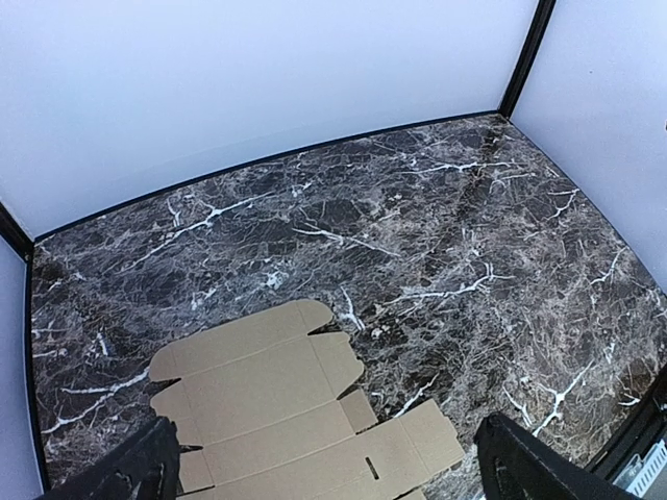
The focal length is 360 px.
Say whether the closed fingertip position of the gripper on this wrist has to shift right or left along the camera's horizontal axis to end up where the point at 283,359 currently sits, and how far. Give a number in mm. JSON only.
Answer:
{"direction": "left", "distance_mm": 53}

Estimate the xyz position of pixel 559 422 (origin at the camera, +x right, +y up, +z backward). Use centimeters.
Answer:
(32.6, -23.7, -38.4)

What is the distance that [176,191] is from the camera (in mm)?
590

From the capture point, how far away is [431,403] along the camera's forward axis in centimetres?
40.3

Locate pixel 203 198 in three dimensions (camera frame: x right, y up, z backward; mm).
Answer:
(-206, 91, -583)

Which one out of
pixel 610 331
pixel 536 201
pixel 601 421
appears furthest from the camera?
pixel 536 201

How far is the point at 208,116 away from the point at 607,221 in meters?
0.839

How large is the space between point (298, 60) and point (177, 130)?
9.23 inches

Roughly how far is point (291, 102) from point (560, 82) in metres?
0.661

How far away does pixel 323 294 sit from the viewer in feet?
1.615

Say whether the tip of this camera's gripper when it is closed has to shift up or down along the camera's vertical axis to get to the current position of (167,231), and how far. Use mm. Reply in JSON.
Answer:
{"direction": "up", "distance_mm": 86}

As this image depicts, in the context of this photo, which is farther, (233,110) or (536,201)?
(536,201)

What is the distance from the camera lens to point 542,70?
2.338 feet

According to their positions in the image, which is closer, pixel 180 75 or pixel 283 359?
pixel 283 359

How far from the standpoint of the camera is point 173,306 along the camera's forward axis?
1.528 ft

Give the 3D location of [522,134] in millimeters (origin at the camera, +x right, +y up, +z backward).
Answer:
(498, 294, -773)

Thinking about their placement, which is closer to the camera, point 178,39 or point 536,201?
point 178,39

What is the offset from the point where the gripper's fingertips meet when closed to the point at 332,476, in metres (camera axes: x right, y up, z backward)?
(0.007, -0.202, -0.260)

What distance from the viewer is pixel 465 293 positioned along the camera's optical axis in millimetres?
503

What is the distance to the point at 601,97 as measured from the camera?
1.936 feet

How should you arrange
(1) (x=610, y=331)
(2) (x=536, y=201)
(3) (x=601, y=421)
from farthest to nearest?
1. (2) (x=536, y=201)
2. (1) (x=610, y=331)
3. (3) (x=601, y=421)

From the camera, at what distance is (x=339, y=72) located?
0.593 m

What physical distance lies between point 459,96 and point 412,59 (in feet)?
0.660

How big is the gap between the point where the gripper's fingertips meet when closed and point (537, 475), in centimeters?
5.7

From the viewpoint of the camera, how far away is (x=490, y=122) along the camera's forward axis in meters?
0.788

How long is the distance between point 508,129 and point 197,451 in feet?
2.991

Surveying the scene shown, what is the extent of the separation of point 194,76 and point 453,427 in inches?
24.24
